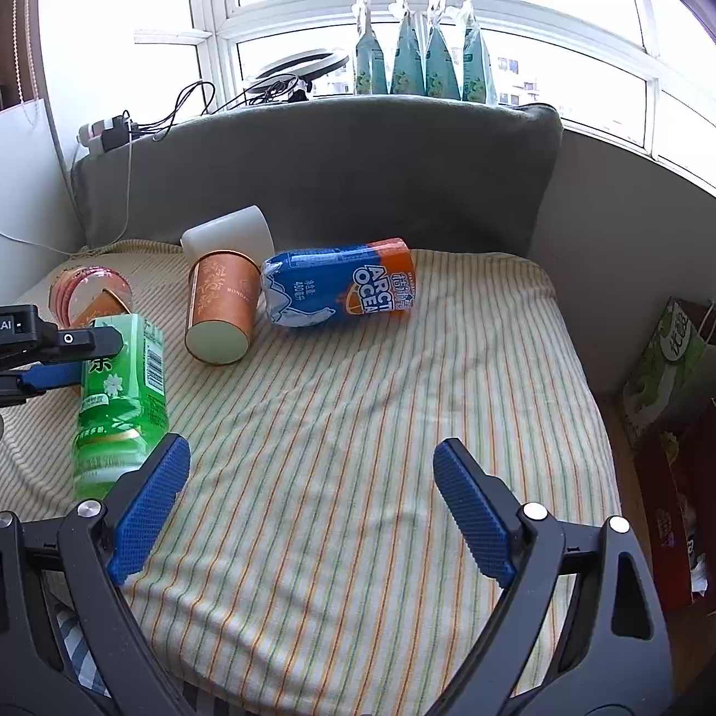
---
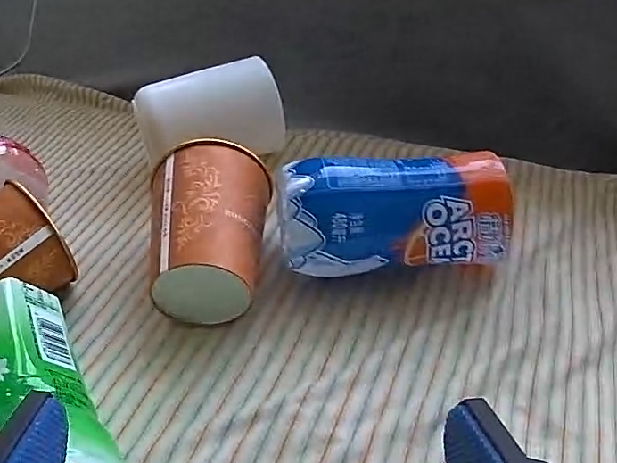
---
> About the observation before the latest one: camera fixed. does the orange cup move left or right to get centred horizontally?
right
